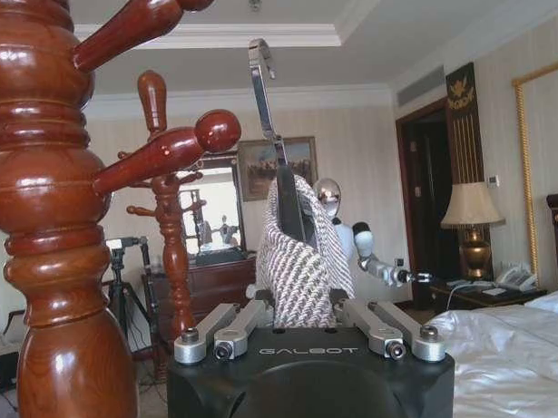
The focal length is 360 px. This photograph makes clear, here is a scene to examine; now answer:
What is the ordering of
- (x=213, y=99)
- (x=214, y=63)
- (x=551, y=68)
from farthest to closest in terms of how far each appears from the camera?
1. (x=213, y=99)
2. (x=214, y=63)
3. (x=551, y=68)

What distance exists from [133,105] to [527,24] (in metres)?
3.204

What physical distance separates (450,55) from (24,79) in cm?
345.1

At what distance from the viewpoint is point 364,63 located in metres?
3.280

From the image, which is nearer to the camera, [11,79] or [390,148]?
[11,79]

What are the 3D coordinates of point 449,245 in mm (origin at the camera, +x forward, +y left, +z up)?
(3751, -1799, -384)

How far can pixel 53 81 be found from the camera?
0.257 metres

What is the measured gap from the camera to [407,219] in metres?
3.927

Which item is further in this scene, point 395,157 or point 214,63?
point 395,157

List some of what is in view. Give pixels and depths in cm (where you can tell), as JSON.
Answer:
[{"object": "silver hook", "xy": [263, 93]}, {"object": "coat stand", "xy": [50, 220], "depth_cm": 25.0}]

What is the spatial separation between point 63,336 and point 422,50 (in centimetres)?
352.2

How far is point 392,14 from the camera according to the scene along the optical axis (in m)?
2.436

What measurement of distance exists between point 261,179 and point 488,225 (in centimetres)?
205.3

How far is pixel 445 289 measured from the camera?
2.545 metres

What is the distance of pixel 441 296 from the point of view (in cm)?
260.0

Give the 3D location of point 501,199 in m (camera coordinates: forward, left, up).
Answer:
(2.691, -1.683, 0.075)

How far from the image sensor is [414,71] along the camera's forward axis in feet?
11.520

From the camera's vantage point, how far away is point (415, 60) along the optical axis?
10.927 ft
